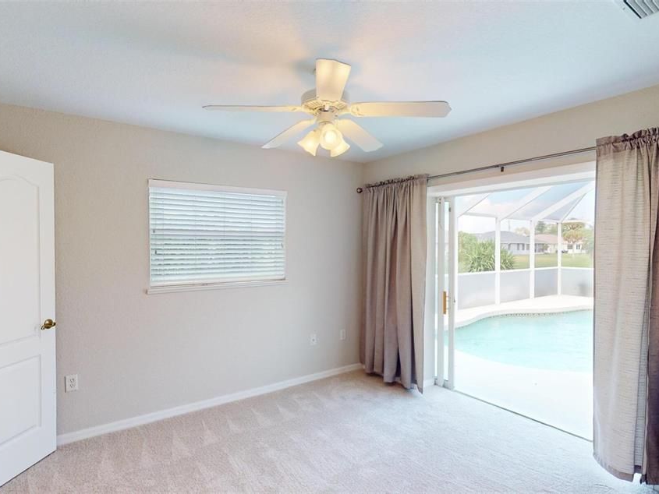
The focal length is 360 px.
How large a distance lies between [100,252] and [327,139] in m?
2.06

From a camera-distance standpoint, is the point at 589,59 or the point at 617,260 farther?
the point at 617,260

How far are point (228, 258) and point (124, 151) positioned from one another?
49.5 inches

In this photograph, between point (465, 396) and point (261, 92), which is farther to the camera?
point (465, 396)

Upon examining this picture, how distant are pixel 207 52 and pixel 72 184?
165 cm

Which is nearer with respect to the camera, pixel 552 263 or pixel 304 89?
pixel 304 89

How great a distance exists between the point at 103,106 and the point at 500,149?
10.1 feet

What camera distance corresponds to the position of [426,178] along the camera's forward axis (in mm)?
3563

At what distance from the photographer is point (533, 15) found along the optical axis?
61.5 inches

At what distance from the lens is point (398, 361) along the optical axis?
12.7 ft

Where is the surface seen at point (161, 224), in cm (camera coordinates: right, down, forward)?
(-145, -20, 304)

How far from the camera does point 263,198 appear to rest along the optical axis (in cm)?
361

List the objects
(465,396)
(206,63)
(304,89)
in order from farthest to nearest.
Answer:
(465,396) → (304,89) → (206,63)

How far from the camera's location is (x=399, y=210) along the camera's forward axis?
377 centimetres

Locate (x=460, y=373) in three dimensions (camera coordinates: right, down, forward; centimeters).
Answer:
(146, 142, 414)

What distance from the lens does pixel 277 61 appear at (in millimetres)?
1875

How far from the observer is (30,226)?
2.30m

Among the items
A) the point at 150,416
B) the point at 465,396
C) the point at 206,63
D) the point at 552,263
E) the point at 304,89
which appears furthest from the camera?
the point at 552,263

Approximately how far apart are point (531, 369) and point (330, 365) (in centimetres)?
232

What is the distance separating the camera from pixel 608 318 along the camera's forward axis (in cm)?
239

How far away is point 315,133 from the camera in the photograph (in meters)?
2.02

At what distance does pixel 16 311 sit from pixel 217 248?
1.53 metres

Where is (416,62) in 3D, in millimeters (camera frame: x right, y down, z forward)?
(452, -977, 1939)
